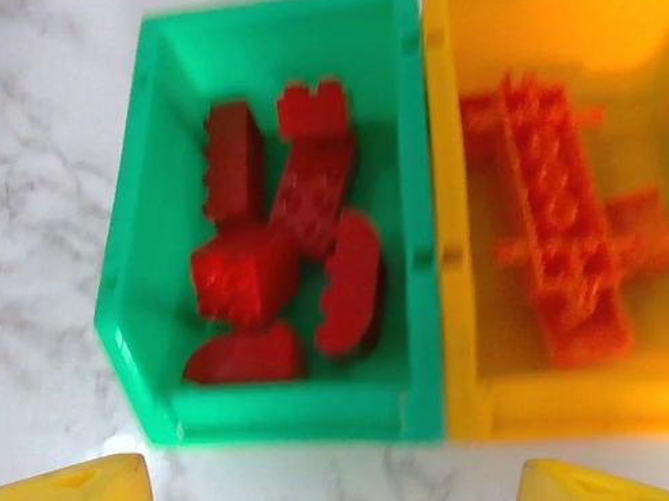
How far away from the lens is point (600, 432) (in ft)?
0.61

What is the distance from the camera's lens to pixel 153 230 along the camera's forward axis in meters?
0.21

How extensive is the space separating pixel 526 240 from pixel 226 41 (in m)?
0.15

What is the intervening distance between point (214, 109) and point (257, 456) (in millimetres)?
169

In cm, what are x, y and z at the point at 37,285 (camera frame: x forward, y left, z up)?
(28.9, 16.3, -1.9)

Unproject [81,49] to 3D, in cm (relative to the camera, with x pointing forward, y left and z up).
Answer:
(35.1, 16.5, 13.1)

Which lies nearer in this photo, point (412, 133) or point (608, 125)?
point (412, 133)

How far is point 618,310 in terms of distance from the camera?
0.674 ft

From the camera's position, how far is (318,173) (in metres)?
0.26

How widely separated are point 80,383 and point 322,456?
12.9 centimetres

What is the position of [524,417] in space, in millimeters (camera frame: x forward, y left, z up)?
(187, -68, -60)

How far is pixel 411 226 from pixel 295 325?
92mm

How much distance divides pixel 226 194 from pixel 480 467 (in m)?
0.17

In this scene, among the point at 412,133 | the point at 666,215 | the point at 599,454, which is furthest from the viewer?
the point at 666,215

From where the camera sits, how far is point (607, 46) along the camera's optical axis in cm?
24.0

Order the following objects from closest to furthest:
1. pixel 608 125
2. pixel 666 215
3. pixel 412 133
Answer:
pixel 412 133 → pixel 666 215 → pixel 608 125

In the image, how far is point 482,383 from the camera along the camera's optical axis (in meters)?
0.18

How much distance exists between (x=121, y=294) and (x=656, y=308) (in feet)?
0.71

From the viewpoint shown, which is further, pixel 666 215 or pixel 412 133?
pixel 666 215

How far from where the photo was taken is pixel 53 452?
25.2 cm

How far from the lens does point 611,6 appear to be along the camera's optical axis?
22.1 cm

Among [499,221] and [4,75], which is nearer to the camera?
[499,221]

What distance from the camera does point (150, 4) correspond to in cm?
35.5
